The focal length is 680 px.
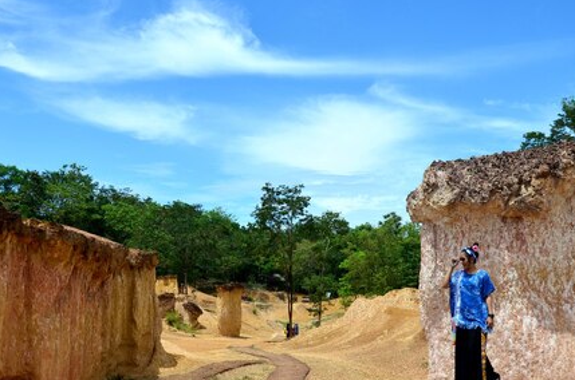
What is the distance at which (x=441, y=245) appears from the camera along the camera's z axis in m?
8.54

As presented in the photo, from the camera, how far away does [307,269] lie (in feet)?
141

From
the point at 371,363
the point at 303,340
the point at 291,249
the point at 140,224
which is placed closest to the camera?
the point at 371,363

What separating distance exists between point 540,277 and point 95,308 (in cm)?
886

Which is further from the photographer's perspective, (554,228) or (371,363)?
(371,363)

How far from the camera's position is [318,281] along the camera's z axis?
135 feet

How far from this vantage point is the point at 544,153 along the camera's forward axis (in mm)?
8016

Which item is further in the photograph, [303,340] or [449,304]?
[303,340]

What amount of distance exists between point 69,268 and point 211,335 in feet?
67.9

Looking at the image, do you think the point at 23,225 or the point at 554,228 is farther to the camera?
the point at 23,225

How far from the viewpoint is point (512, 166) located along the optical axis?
8.09 metres

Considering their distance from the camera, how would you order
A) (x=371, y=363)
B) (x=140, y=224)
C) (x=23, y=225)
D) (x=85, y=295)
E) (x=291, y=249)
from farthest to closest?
1. (x=140, y=224)
2. (x=291, y=249)
3. (x=371, y=363)
4. (x=85, y=295)
5. (x=23, y=225)

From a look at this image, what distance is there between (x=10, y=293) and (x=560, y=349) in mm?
7198

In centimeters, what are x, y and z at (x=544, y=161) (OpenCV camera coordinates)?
(303, -34, 789)

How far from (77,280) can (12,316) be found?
229 centimetres

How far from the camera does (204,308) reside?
38.2m

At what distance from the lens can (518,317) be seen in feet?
25.6

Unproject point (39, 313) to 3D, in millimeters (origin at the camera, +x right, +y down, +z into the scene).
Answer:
(-3689, 1848, 10178)

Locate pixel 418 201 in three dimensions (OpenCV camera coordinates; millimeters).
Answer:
(1699, 148, 8719)

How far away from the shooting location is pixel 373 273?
4014cm

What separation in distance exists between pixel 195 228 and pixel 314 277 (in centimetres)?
1231

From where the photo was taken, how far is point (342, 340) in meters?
25.2

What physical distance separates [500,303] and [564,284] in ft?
2.50
